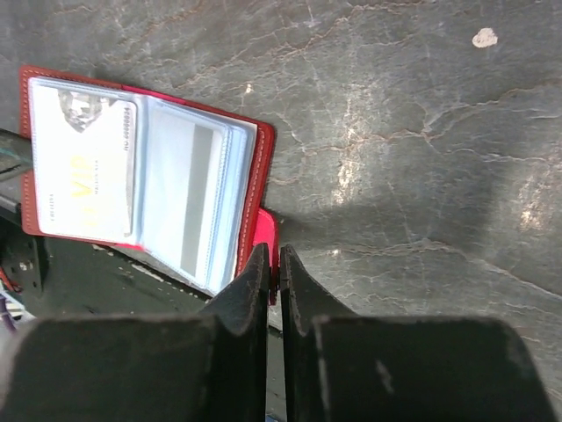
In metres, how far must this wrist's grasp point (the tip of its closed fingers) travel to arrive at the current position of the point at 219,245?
0.045

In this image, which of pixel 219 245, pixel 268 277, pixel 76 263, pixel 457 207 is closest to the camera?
pixel 268 277

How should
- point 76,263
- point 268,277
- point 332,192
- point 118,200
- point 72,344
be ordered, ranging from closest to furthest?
point 72,344
point 268,277
point 332,192
point 118,200
point 76,263

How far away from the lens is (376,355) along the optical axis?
0.105ft

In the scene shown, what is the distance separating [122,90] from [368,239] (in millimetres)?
157

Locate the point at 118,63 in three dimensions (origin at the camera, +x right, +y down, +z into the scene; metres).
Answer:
(-0.098, -0.091, 0.209)

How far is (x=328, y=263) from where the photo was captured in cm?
16.6

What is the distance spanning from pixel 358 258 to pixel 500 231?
0.057 metres

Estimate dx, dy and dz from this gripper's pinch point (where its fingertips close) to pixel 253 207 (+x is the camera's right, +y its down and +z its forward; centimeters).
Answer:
(-1.1, -2.0, 2.5)

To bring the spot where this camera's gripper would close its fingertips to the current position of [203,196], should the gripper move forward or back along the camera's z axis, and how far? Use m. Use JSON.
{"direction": "forward", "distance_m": 0.030}

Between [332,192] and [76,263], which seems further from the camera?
[76,263]

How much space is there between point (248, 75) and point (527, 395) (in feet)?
0.533

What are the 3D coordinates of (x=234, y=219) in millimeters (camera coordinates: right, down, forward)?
(-23, 4, 175)

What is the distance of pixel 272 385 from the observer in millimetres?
107

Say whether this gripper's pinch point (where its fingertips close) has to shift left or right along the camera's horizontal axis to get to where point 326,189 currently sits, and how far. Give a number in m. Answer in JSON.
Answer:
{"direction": "right", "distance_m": 0.024}

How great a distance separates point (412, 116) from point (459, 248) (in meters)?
0.055

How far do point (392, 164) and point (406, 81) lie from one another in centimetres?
3.2

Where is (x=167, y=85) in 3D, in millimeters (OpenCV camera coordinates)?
(-63, -71, 193)

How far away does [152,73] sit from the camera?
196mm

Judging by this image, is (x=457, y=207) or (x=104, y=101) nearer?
(x=457, y=207)

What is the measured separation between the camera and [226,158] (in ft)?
0.545

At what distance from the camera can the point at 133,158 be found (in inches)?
7.85

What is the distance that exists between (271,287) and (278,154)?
0.085 metres

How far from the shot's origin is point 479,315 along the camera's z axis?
0.449 ft

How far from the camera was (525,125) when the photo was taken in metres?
0.115

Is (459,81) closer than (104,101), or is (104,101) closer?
(459,81)

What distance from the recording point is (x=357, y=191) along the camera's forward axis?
0.495ft
